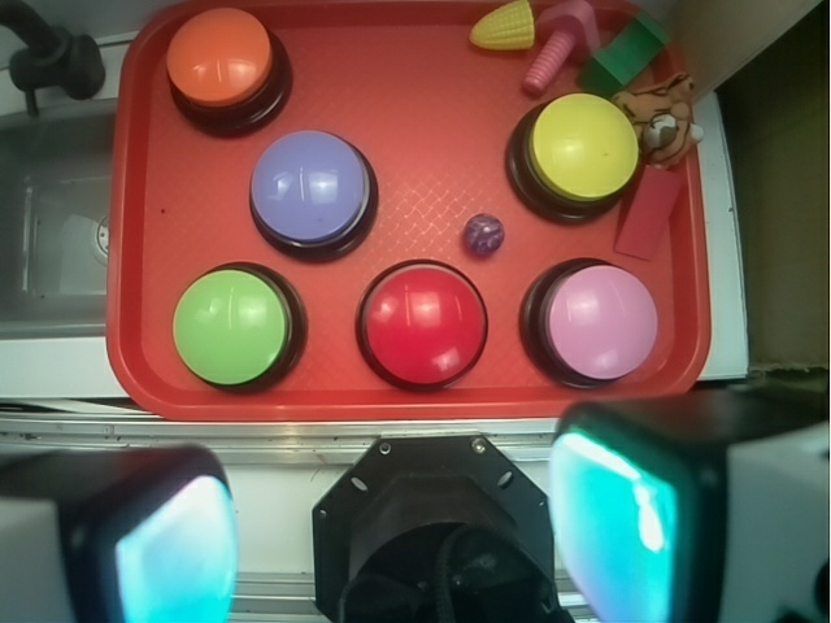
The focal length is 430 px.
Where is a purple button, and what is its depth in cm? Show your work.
Pixel: (312, 188)
Edges: (251, 190), (369, 190)
Size in the image = 369 − 251 = 118 px
Physical size ≈ 7.4 cm
Distance from the camera = focal length × physical size ÷ size in the image = 430 × 7.4 ÷ 118 = 27.0 cm
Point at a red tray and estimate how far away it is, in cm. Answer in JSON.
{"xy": [429, 91], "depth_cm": 30.1}
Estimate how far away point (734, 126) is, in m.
0.309
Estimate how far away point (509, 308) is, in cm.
29.4
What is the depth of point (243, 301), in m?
0.263
